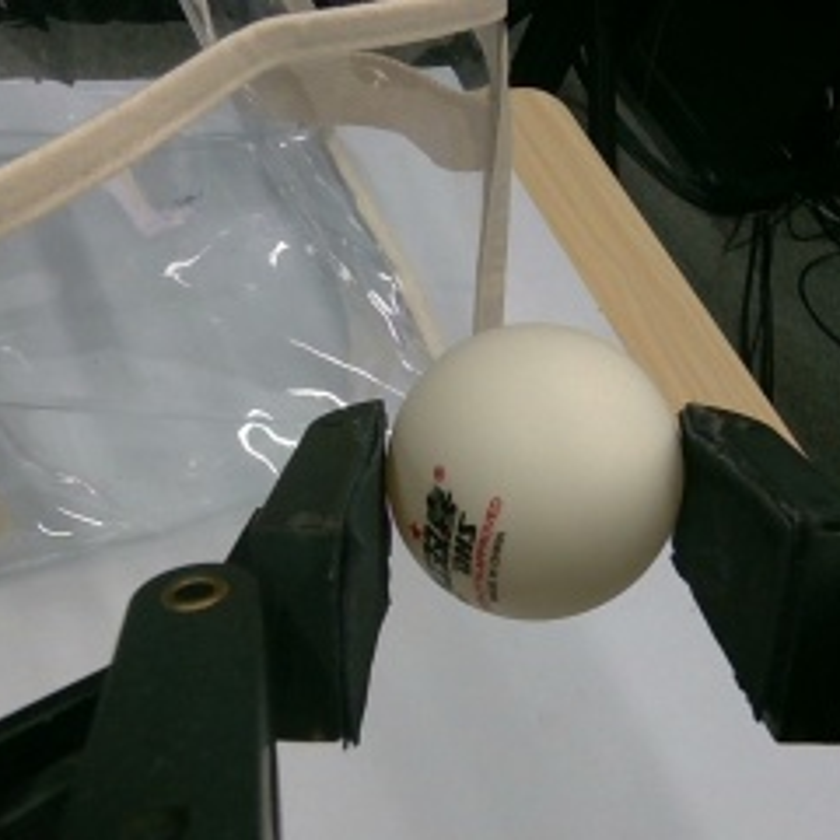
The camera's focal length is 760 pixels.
How far does the ping-pong ball at (537, 463) lie from the point of view of this shot in millimetres? About 83 millimetres.
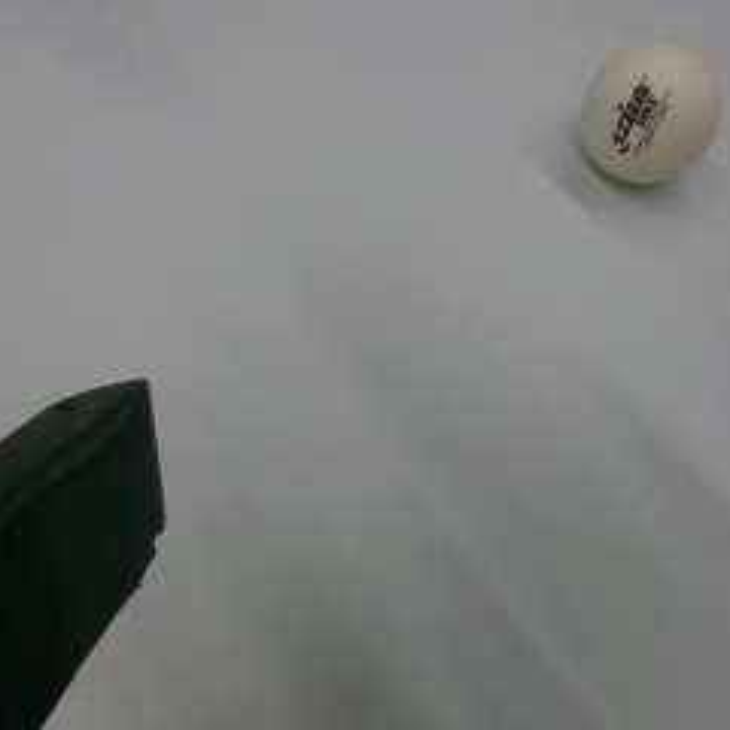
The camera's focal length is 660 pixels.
How far does the ping-pong ball at (652, 98) lie from the point of view of this shot in millimetres? About 179 millimetres.
